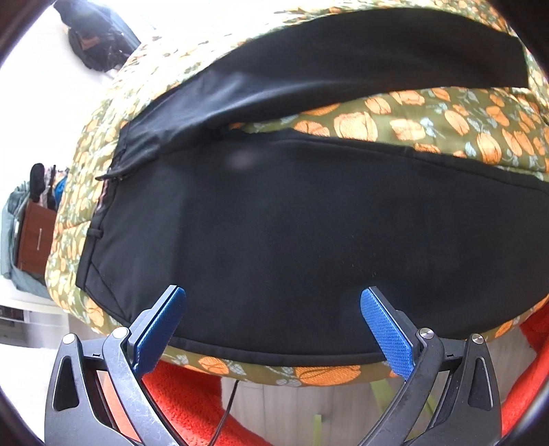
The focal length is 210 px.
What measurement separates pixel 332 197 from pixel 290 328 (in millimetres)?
101

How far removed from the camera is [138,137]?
0.257 meters

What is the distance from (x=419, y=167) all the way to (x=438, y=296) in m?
0.105

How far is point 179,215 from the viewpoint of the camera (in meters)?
0.185

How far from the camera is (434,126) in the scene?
149 mm

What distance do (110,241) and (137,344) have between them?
217 millimetres

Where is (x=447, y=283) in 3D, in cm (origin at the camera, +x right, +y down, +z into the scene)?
(13.1, 4.2, 11.3)

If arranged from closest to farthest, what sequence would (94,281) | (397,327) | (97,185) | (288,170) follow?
1. (397,327)
2. (288,170)
3. (94,281)
4. (97,185)

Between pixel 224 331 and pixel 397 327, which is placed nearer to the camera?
pixel 397 327

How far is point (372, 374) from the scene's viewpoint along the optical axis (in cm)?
12.4

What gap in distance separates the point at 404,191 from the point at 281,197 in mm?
100

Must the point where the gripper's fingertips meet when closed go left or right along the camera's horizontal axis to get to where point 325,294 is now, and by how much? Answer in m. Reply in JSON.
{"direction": "right", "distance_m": 0.037}

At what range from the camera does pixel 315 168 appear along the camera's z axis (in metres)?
0.166

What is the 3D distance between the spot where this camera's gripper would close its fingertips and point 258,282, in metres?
0.024

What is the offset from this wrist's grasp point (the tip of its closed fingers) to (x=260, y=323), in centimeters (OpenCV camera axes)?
(-0.8, 3.5, 1.2)

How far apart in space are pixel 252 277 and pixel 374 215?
0.335ft

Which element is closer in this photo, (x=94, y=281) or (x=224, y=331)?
(x=224, y=331)

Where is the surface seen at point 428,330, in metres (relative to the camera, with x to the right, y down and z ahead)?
(0.066, 0.043, 0.063)

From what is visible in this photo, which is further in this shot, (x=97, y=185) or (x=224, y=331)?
(x=97, y=185)

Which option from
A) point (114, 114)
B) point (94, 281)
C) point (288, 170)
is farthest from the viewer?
point (114, 114)

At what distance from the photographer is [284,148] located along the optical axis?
0.587 feet

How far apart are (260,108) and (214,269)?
0.530 feet

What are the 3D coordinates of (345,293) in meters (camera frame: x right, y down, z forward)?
(0.050, 0.045, 0.135)

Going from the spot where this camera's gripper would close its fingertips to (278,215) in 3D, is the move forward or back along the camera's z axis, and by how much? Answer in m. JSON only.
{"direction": "forward", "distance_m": 0.032}

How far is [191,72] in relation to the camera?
0.298m

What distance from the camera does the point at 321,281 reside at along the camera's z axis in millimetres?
141

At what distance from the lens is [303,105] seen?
19.0 cm
